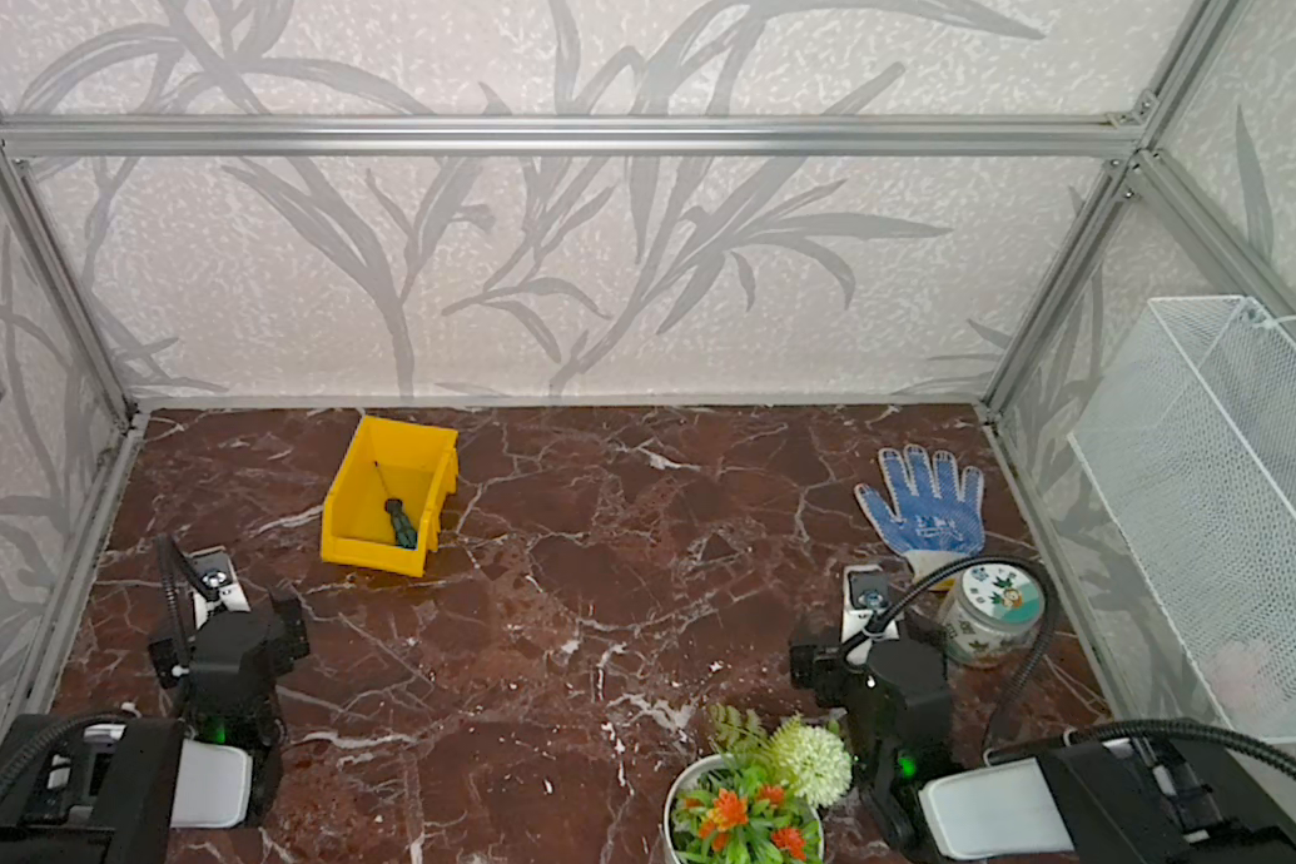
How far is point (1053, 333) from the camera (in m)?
1.149
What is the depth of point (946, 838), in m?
0.668
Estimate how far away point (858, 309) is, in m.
1.180
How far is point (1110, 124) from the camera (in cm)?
95.7
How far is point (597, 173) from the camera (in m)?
1.028
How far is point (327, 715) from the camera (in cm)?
95.6
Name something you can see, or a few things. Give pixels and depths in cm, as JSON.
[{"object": "green handled screwdriver", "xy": [405, 531], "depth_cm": 106.9}, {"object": "yellow plastic bin", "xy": [383, 461], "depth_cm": 116.9}, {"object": "white pot with flowers", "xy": [743, 824], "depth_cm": 69.0}]
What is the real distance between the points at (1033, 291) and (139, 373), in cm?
115.6
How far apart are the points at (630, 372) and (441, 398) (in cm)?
26.0
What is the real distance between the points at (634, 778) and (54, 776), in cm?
55.1
